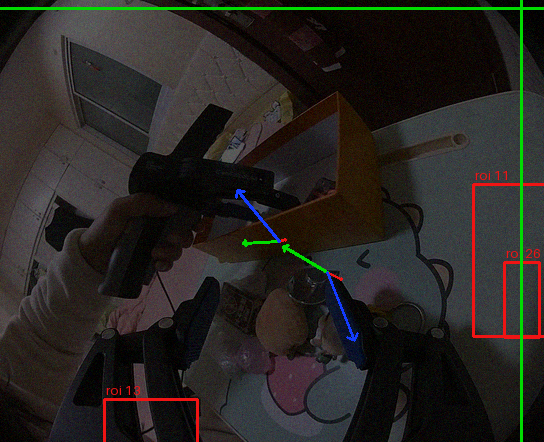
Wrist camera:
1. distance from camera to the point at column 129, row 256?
146 millimetres
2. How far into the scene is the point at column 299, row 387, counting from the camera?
134 millimetres
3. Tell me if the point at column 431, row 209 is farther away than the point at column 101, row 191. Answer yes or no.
no
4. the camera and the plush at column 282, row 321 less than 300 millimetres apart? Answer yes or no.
yes
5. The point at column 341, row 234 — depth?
153 millimetres
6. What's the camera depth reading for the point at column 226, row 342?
201 millimetres
